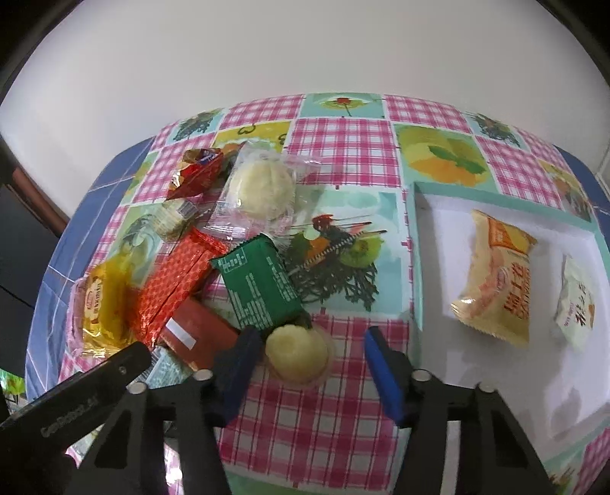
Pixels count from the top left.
<question>i need the depth for the white tray seen at x=450, y=213
Tell me briefly.</question>
<answer>0.178 m from the camera.</answer>
<question>Which sits closer to the camera, point x=471, y=331 or point x=338, y=76, in this frame? Tell me briefly.</question>
<answer>Point x=471, y=331.</answer>
<question>From the camera, how far is point x=233, y=197? Tell me briefly.</question>
<answer>About 0.177 m.</answer>
<question>I'm trying to figure out if point x=188, y=322 or point x=255, y=189 is closer to the camera. Which? Tell me briefly.</question>
<answer>Looks like point x=188, y=322.</answer>
<question>Taking 0.079 m as the threshold, is point x=449, y=217 beyond it from the camera?</question>
<answer>yes</answer>
